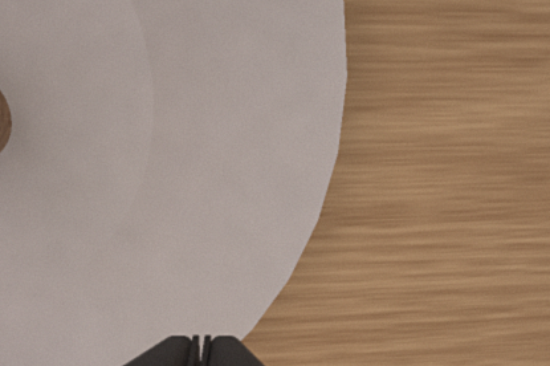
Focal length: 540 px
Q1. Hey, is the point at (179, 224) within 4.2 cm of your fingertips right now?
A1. no

